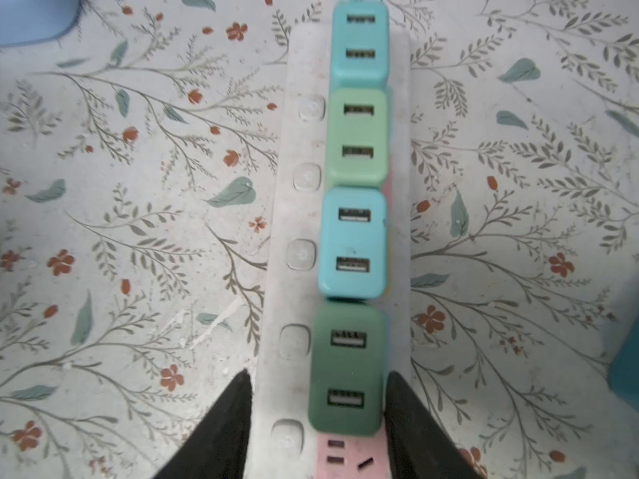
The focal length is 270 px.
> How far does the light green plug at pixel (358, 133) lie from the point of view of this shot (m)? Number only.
0.109
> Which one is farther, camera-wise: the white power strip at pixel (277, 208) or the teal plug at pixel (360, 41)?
white power strip
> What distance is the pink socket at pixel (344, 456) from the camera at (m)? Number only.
0.130
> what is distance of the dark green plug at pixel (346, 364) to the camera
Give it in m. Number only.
0.094
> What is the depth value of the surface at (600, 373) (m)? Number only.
0.162
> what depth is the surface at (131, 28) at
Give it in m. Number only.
0.210
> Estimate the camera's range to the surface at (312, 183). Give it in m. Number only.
0.153
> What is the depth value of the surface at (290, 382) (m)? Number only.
0.136
